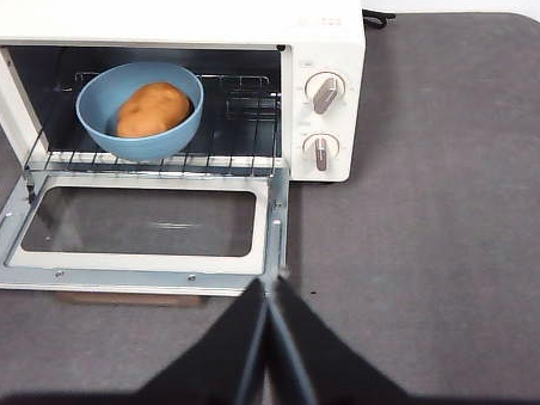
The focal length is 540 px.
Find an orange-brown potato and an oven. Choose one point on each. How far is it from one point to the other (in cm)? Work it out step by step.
Orange-brown potato: pixel (158, 106), depth ≈ 53.4 cm
Oven: pixel (189, 222), depth ≈ 59.2 cm
Offset in the image plane ≈ 12.1 cm
Depth offset = 59.2 − 53.4 = 5.8 cm
Distance = √(offset in the image plane² + depth offset²) = √(12.1² + 5.8²) = 13.4 cm
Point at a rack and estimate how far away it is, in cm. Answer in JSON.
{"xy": [237, 139], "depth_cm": 59.9}
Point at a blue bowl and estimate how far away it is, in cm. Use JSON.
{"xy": [102, 97], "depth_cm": 55.8}
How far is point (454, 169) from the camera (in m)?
0.64
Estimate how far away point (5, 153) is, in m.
0.66
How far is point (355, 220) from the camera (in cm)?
59.3
